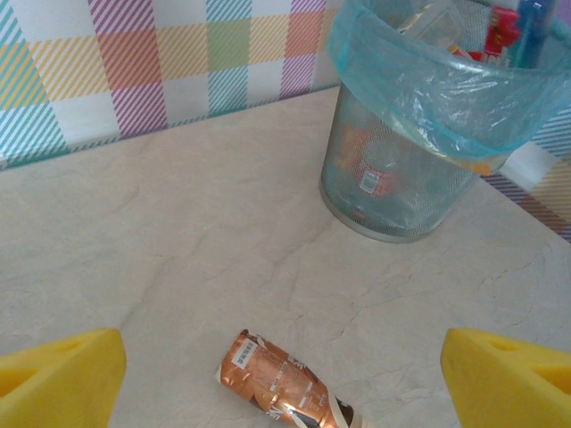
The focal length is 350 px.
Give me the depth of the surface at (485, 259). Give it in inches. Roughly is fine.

It's roughly 21 in from the lens.

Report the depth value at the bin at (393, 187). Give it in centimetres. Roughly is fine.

About 47 cm from the camera.

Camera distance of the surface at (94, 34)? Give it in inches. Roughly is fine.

I'd say 20 in.

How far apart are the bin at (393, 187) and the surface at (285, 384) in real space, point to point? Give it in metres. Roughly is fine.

About 0.28 m, straight-line.

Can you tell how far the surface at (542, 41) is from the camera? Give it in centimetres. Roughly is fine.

42 cm from the camera.

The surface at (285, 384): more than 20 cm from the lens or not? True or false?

True

